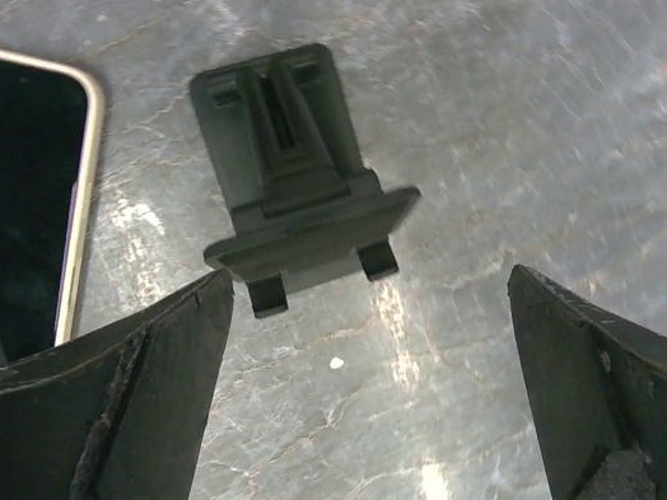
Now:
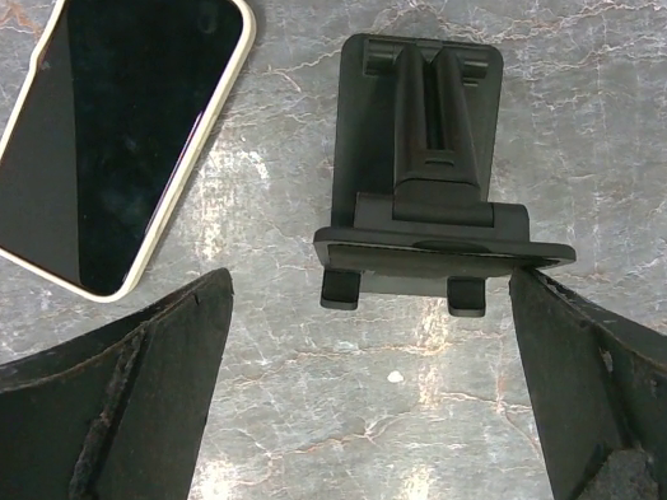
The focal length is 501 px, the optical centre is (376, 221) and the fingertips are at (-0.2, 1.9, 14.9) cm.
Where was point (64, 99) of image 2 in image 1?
out of view
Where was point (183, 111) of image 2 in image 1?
[57, 187]
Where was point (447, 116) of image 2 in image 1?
[291, 116]
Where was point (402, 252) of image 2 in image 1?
[283, 242]
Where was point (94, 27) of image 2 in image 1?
out of view
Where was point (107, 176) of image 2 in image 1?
[1, 271]
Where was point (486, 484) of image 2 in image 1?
[448, 427]
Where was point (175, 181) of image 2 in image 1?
[71, 254]
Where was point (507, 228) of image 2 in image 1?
[361, 190]
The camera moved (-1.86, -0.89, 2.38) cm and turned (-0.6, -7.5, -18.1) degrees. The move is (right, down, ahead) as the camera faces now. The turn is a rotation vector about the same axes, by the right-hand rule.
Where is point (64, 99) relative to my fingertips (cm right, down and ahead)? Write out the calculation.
In image 1: out of view, so can't triangulate
Estimated depth ≈ 21.0 cm
Right of the camera ≈ -13.3 cm
Down from the camera ≈ -5.2 cm
From the fingertips = (right, down, depth) − fingertips = (-13.3, -5.2, 21.0) − (-0.2, 1.9, 14.9) = (-13.1, -7.1, 6.1) cm
Would the fingertips close on that exact spot? no
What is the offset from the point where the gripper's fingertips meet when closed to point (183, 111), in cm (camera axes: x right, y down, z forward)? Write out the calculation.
In image 1: (57, 187)
Lens distortion: small, but there's too little parallax to triangulate reliably
Estimated depth ≈ 21.2 cm
Right of the camera = (x − centre x) × depth ÷ focal length = (183 − 376) × 21.2 ÷ 501 = -8.2 cm
Down from the camera = (y − centre y) × depth ÷ focal length = (111 − 221) × 21.2 ÷ 501 = -4.7 cm
From the fingertips = (right, down, depth) − fingertips = (-8.2, -4.7, 21.2) − (-0.2, 1.9, 14.9) = (-8.0, -6.6, 6.3) cm
Would the fingertips close on that exact spot? no
